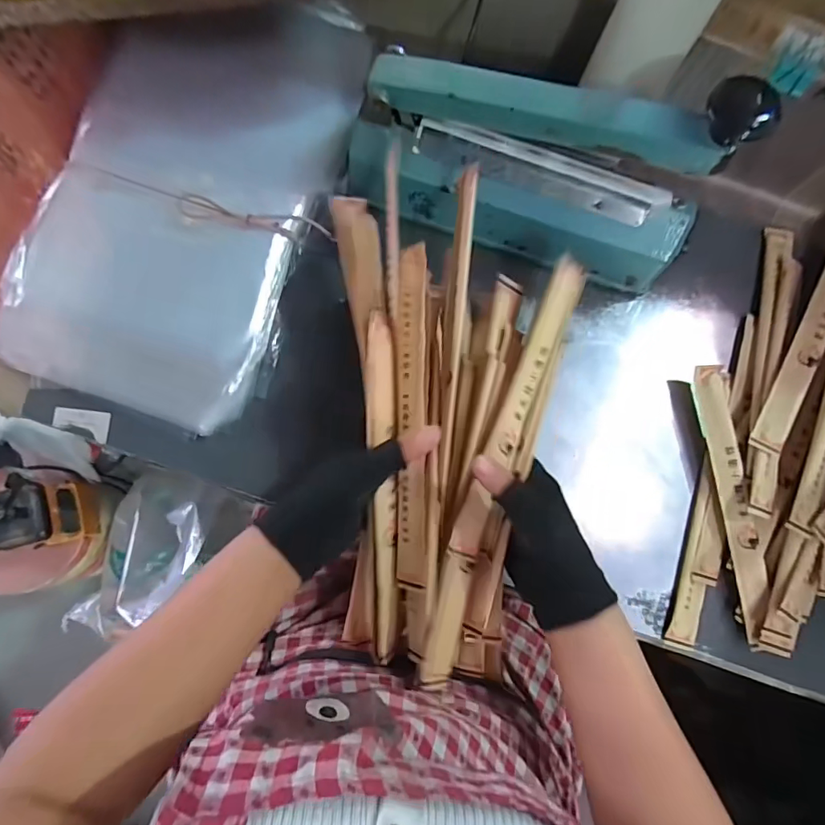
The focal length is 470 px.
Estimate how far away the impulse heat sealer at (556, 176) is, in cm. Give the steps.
Edge pixels: (366, 82), (779, 111)
True size ≈ 33.8 cm
Apparent size = sqrt((779 - 366)^2 + (111 - 82)^2) = 414 px
Distance from the camera = focal length * true size / apparent size = 470 * 33.8 / 414 = 38.4 cm
